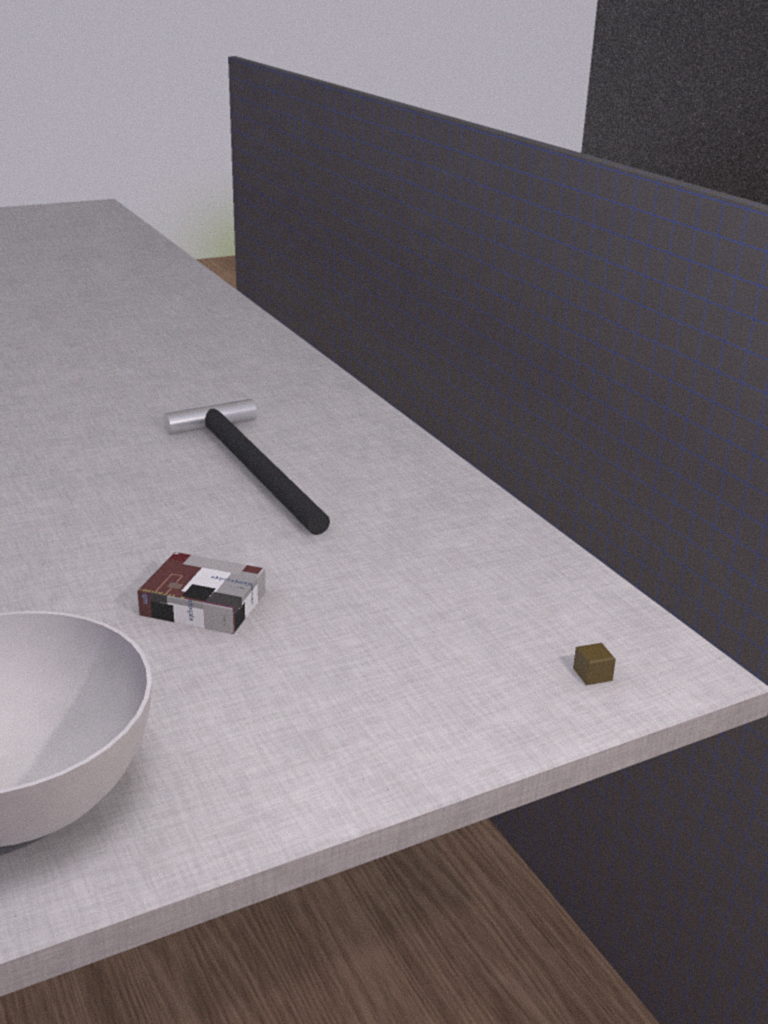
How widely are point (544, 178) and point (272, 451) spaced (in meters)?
0.567

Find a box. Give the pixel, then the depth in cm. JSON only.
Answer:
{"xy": [202, 592], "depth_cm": 95.4}

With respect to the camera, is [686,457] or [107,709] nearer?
[107,709]

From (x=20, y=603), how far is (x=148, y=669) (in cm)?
28.2

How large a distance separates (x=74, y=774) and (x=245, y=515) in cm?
50.2

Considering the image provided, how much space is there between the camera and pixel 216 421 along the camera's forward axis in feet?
4.251

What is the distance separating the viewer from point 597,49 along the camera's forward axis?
582.5cm

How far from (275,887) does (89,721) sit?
0.625 ft

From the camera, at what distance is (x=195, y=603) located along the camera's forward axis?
3.090 ft

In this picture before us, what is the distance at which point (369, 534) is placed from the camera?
1110mm

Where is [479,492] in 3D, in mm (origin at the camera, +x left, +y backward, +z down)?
(-105, -1201, -21)

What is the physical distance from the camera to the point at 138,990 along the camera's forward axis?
5.517ft

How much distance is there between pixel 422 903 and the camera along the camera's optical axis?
184.8 cm

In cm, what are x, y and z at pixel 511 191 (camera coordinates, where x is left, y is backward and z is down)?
(-18.3, -157.8, -46.1)

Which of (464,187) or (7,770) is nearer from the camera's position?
(7,770)

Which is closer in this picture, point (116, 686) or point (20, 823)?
point (20, 823)

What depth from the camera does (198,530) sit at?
1108mm

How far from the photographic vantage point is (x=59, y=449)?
1270mm
